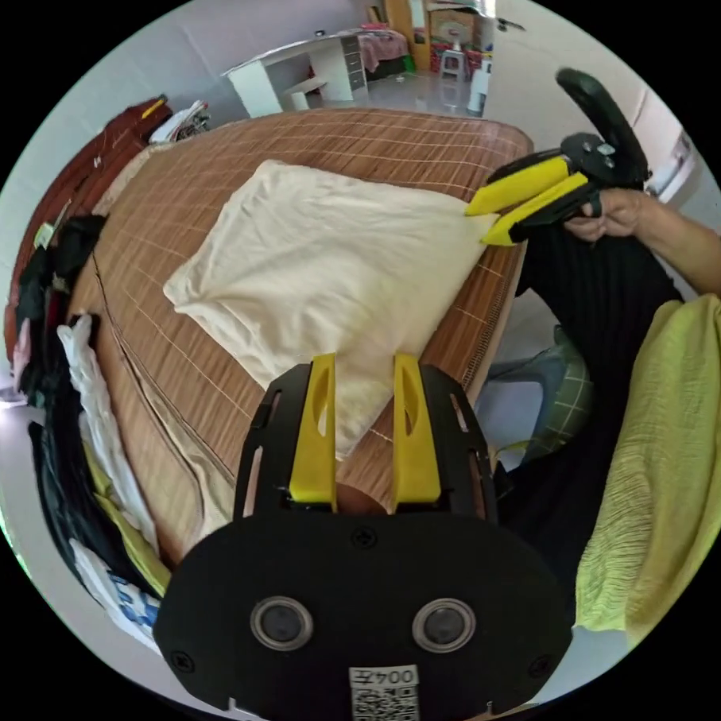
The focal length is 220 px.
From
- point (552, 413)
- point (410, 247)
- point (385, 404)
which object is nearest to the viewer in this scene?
point (385, 404)

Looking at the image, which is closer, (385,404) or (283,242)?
(385,404)

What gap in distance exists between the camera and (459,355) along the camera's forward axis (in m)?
0.25

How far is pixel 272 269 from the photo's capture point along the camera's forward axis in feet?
1.12

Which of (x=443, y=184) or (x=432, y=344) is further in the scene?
(x=443, y=184)

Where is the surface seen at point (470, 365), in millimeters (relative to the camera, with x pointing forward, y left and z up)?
(251, -131, -5)

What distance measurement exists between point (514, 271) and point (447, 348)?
16.7 cm

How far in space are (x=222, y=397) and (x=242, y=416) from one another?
0.181 ft

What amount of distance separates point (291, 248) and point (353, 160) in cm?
30.2

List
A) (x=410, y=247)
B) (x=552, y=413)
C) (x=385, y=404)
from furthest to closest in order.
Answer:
(x=552, y=413)
(x=410, y=247)
(x=385, y=404)

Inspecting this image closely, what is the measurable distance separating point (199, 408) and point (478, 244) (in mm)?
509

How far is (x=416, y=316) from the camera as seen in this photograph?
25.5 cm

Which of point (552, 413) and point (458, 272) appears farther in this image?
point (552, 413)

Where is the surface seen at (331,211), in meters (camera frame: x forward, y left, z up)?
(0.347, 0.051, 0.264)

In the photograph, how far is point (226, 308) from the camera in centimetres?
34.5

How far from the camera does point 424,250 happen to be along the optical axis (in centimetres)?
27.3

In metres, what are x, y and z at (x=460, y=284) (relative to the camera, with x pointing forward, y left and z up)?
(0.252, -0.123, 0.093)

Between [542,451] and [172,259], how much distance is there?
0.98 metres

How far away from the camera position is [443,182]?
322 mm

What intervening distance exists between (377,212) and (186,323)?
0.42 m

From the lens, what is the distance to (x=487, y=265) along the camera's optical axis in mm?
266

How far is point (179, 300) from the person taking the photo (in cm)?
36.8

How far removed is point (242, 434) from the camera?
12.01 inches
